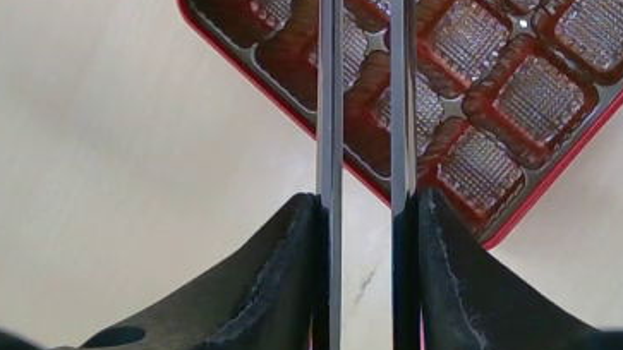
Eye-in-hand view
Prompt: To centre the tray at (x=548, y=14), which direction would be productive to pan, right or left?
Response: right

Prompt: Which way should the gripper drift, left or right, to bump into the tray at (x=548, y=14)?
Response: right

